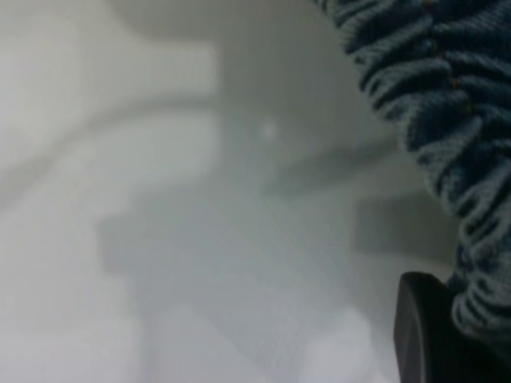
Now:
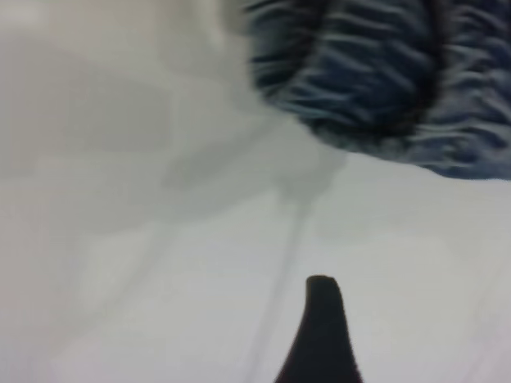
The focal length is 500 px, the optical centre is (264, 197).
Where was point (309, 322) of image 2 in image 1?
on the gripper
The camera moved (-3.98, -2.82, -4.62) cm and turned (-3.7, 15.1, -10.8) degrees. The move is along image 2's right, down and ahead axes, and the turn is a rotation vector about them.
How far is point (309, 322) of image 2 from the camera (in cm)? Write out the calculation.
Same point in image 1: it moves with the camera, so can't triangulate
Depth ≈ 10.1 cm
